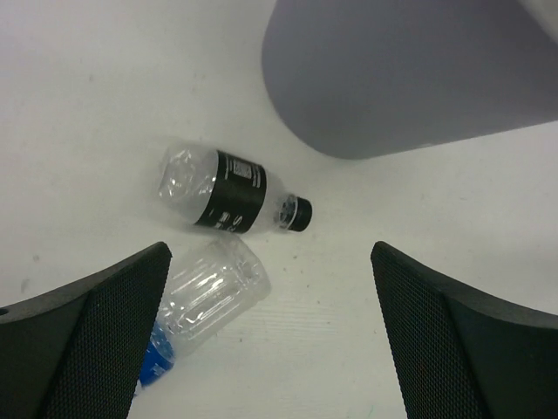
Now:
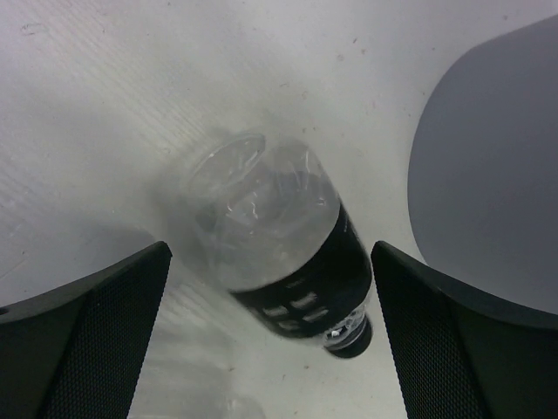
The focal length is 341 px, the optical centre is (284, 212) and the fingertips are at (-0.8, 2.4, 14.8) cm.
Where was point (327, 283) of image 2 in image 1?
[230, 203]
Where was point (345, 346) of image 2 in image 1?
[292, 222]
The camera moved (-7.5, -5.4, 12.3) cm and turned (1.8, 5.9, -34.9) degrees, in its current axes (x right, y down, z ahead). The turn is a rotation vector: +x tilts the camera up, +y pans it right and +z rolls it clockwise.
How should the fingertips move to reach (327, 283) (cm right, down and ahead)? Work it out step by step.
In image 1: (230, 203)
Lens distortion: small
With the camera's turn undone = (230, 203) rotated by (-1.8, -5.9, 34.9) degrees = (208, 173)
Disparity in x = 208 - 327 = -119 px
Pixels from centre = 208 - 284 = -76 px
Depth = (focal length * move right - pixels from centre * move ahead) / disparity = (341 * (-7.5) - (-76) * 12.3) / (-119) = (-2557.5 - (-934.8)) / (-119) = -1622.7 / (-119) = 13.6 cm
Right of the camera = (x - centre x) * depth / focal length = (327 - 284) * 13.6 / 341 = 1.7 cm
Down from the camera = (y - centre y) * depth / focal length = (283 - 212) * 13.6 / 341 = 2.8 cm
From the fingertips = (right, down, depth) - fingertips = (1.7, 2.8, 13.6) - (-0.8, 2.4, 14.8) = (2.5, 0.4, -1.2) cm
Would the fingertips close on that exact spot? maybe
